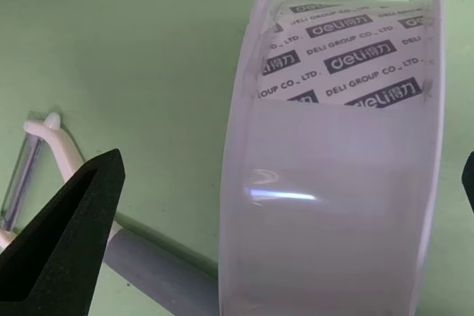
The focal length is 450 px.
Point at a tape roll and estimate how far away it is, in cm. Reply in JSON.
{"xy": [333, 143], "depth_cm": 7.5}
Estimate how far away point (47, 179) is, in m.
0.202
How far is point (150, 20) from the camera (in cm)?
17.4
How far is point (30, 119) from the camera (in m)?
0.197
